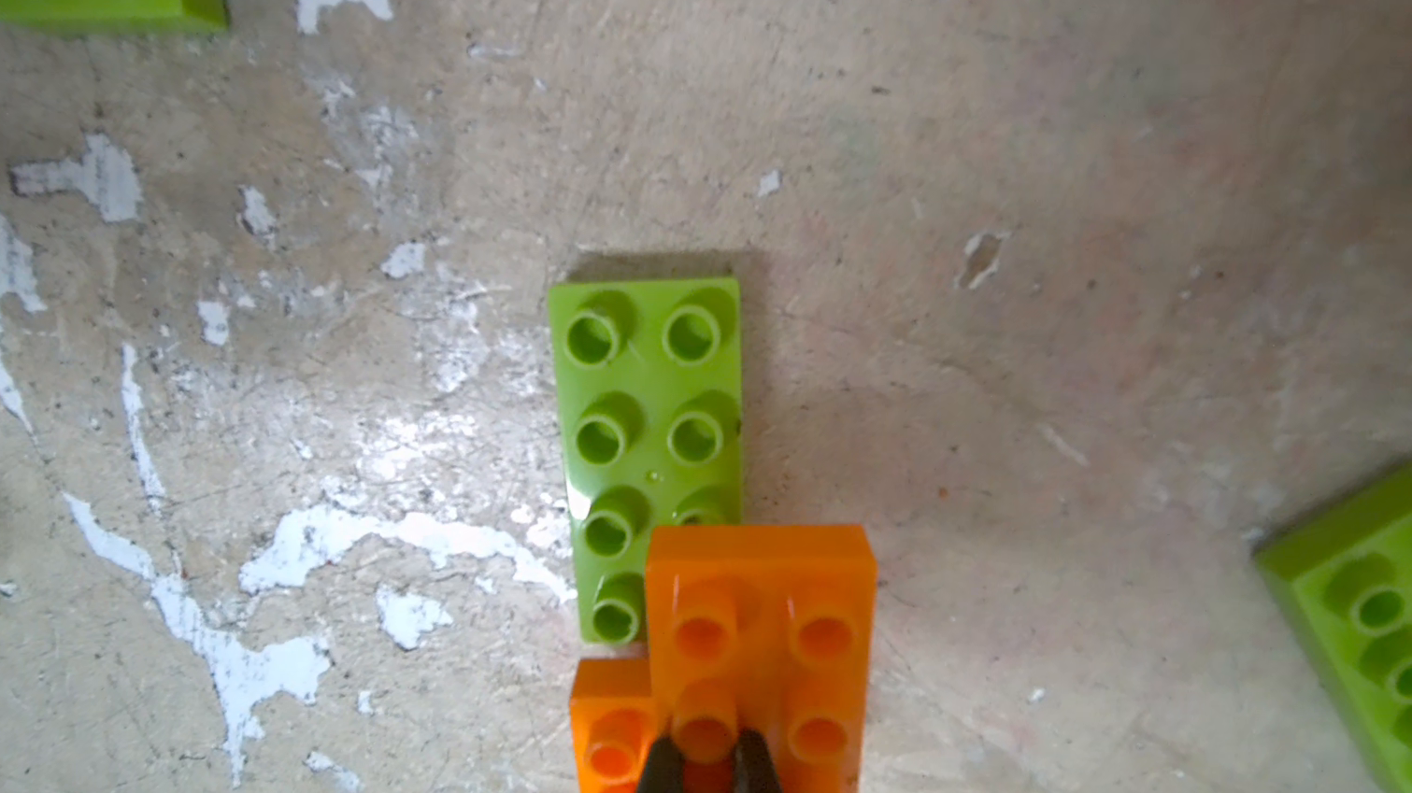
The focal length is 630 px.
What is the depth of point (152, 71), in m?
0.106
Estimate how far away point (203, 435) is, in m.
0.124
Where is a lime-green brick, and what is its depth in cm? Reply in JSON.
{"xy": [1396, 581], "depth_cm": 10.7}
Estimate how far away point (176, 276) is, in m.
0.116
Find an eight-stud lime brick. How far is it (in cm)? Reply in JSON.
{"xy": [642, 339], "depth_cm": 10.4}
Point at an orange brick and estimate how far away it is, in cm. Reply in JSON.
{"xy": [761, 600], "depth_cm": 8.7}
